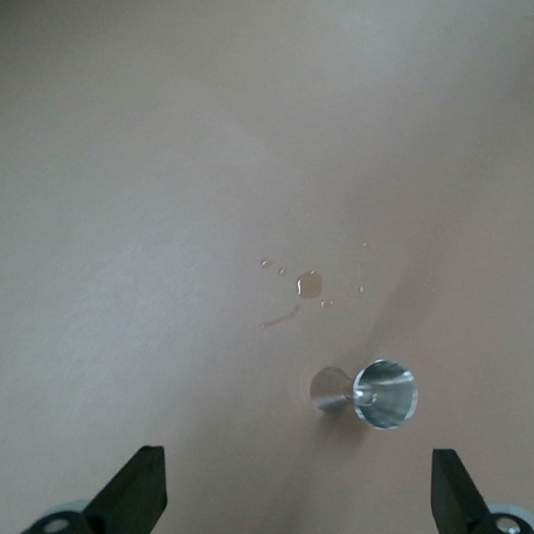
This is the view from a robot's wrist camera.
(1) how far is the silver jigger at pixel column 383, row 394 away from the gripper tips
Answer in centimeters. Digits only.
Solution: 17.0
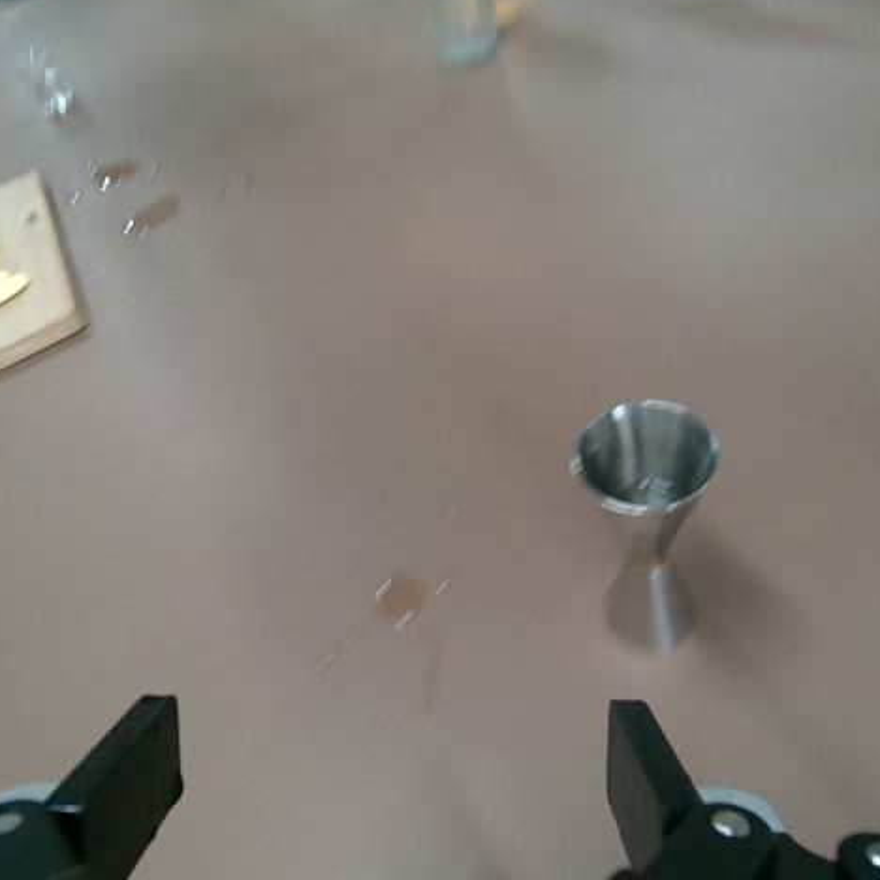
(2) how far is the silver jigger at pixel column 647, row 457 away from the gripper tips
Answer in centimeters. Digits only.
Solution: 13.9
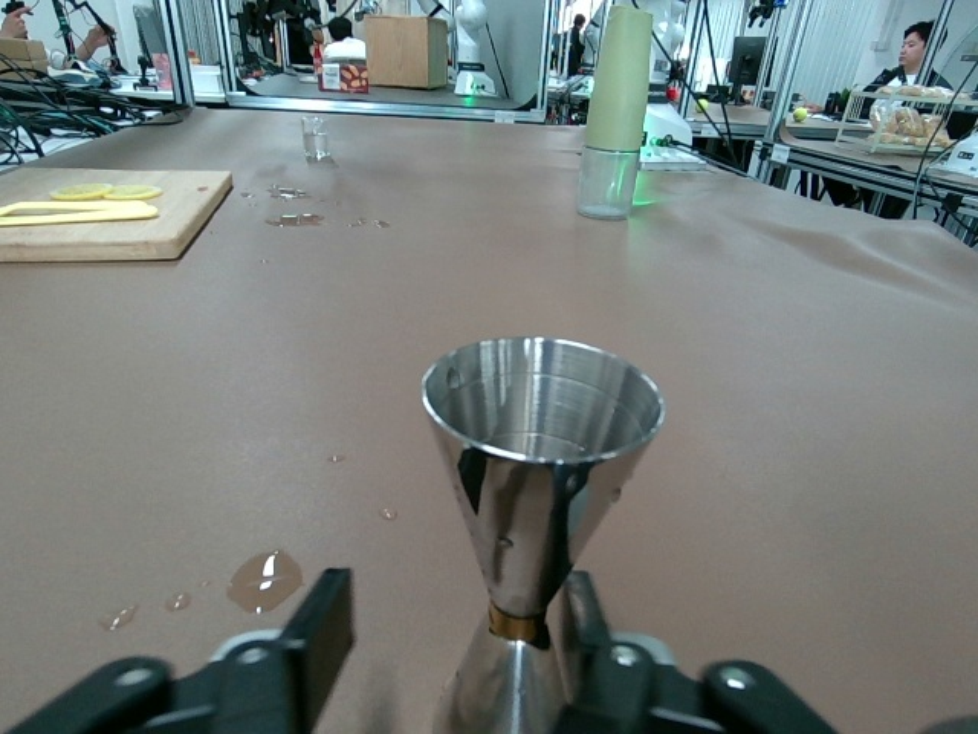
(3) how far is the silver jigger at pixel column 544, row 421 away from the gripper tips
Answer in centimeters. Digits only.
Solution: 6.0
